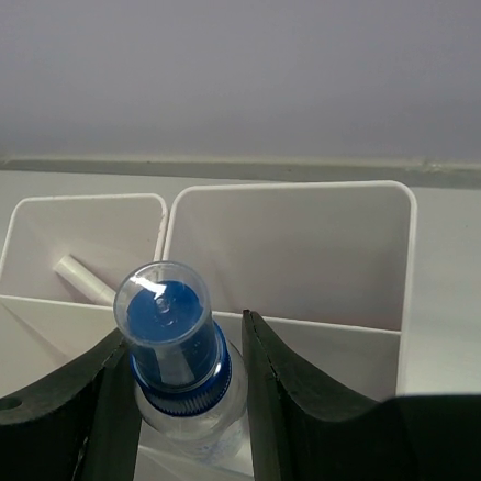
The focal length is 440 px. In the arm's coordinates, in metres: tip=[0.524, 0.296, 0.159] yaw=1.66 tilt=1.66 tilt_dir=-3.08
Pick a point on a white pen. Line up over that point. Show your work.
White pen: at (82, 278)
Where the gripper would land: (276, 460)
Offset right in the image ≈ -0.084 m
Offset up in the image ≈ 0.080 m
Image right, in the arm's axes = (cos(yaw), sin(yaw)) = (cos(1.66), sin(1.66)) = (-0.089, 0.996)
Image up, in the arm's axes = (-sin(yaw), cos(yaw)) = (-0.996, -0.089)
Move = offset right * image right + offset up * image up = -0.084 * (-0.089, 0.996) + 0.080 * (-0.996, -0.089) = (-0.072, -0.091) m
Target = tip + move = (0.524, 0.296) + (-0.072, -0.091) = (0.452, 0.205) m
Distance to move = sqrt((-0.072)^2 + (-0.091)^2) = 0.116 m
Lined up before the move (within 0.02 m)? 0.116 >= 0.02, so no
